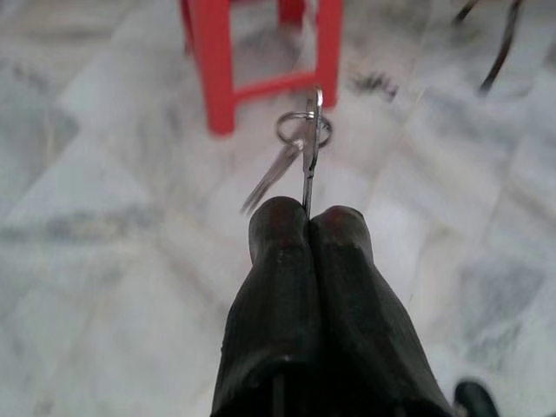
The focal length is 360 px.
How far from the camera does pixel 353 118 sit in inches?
34.62

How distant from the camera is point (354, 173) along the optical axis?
2.701 feet

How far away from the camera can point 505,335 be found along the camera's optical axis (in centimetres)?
69.1

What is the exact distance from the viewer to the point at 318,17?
0.663 meters

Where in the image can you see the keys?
(300, 148)

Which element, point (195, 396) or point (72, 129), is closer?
point (195, 396)

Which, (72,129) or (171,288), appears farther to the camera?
(72,129)

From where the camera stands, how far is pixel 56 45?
37.43 inches

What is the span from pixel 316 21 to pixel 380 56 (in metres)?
0.344

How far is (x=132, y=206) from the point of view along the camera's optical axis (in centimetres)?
78.2

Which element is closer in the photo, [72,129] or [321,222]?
[321,222]

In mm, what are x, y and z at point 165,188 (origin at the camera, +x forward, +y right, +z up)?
(799, -268, 52)

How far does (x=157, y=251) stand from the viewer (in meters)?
0.736

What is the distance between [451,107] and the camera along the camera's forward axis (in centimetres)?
89.6

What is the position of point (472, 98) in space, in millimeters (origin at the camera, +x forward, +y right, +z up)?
(907, 489, 291)

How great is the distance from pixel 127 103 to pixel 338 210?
0.933 meters

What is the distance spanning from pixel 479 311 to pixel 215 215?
577 mm

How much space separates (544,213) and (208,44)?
2.664 feet
